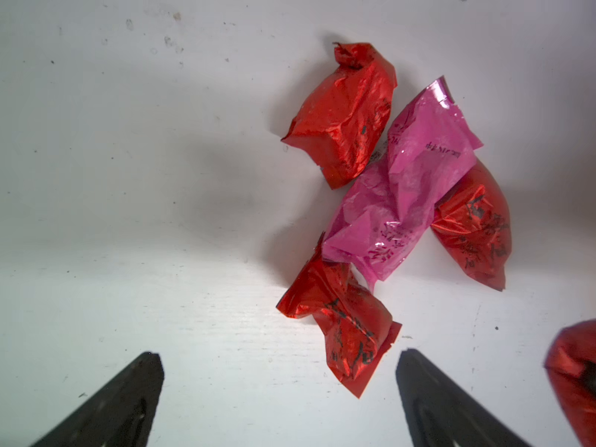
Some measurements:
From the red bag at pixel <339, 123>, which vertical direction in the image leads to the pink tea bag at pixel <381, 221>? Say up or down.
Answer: down
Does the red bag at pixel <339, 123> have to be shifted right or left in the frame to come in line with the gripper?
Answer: left
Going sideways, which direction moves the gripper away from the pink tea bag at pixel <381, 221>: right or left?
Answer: left
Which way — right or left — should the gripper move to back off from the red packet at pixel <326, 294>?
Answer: left
